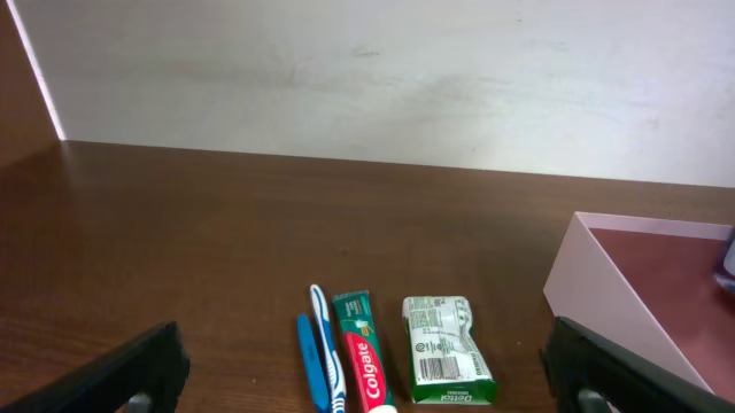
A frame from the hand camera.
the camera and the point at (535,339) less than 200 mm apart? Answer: nope
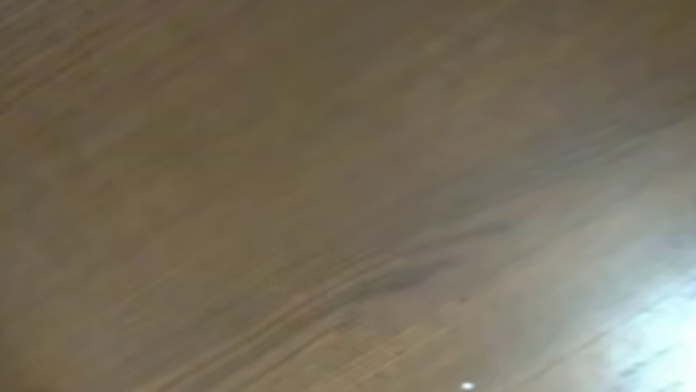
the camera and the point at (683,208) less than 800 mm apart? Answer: yep
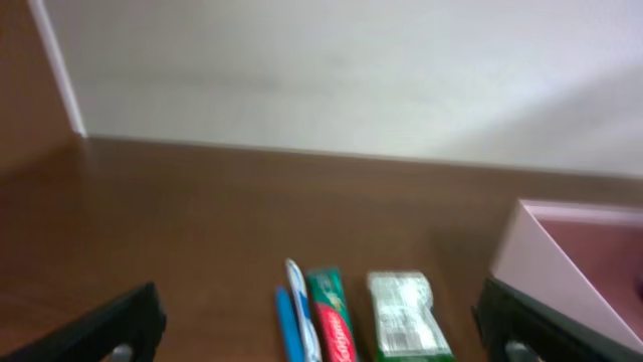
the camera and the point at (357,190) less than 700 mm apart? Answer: yep
